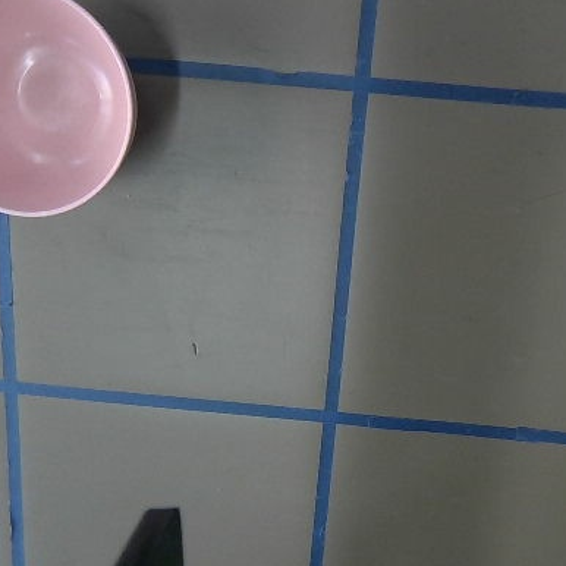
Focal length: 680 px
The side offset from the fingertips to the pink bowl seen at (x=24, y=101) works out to 21.1 centimetres to the left.
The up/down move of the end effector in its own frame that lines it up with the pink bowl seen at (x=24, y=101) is 14.2 centimetres up.
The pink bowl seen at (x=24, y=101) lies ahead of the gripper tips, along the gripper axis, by 29.2 centimetres.
